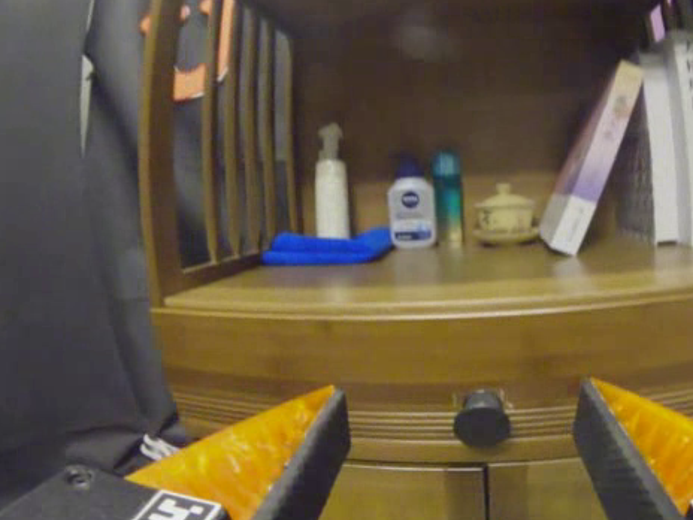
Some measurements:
Give the depth of the drawer located at 389,375 relative to the camera. Answer: About 337 mm
Give the depth of the small white-and-blue bottle located at 411,209 relative to the camera. Answer: About 616 mm
Give the depth of the folded blue cloth located at 326,248 relative to the camera. Answer: About 554 mm
Give the depth of pixel 611,186 relative to the camera. Answer: About 583 mm
Give the depth of the wooden cabinet located at 480,359 relative to the camera. Answer: About 317 mm
Give the depth of the small lidded cup located at 507,214 relative to the camera. Answer: About 553 mm
